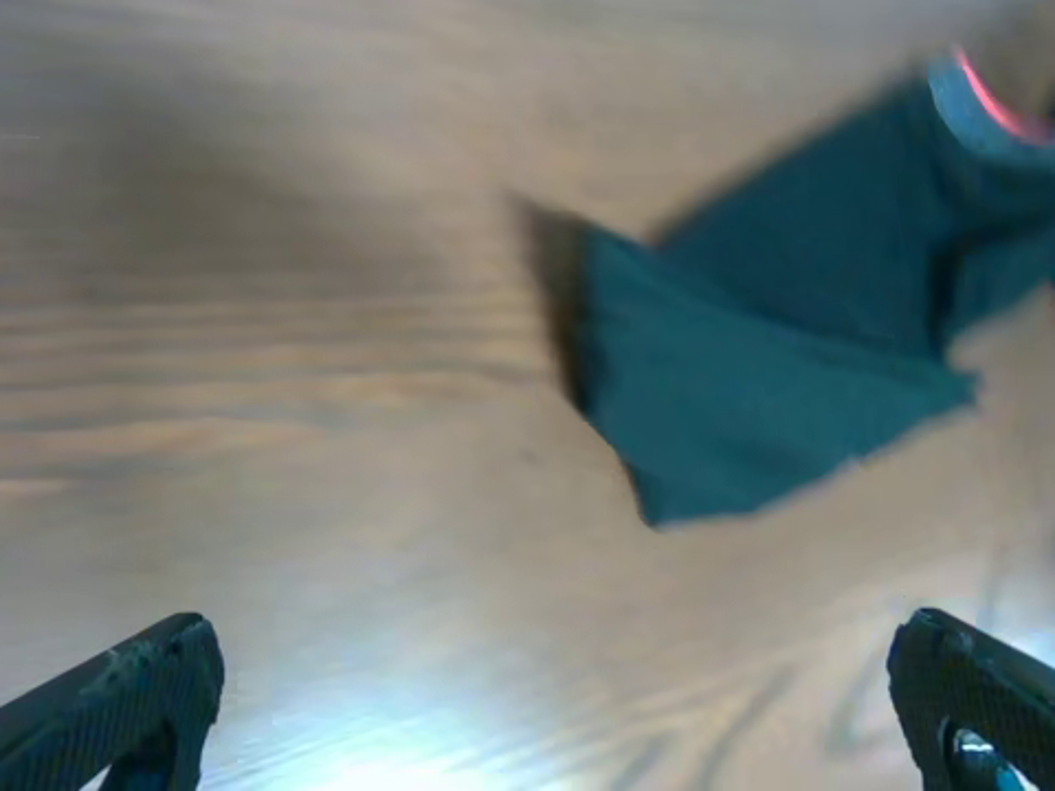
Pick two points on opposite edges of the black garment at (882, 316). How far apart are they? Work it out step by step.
True size ≈ 18.9 cm
Edge pixels: (799, 151), (932, 416)
Apparent size = √((932 - 799)² + (416 - 151)²) = 297 px
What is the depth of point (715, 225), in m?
0.41
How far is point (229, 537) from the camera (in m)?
0.28
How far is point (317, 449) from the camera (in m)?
0.30
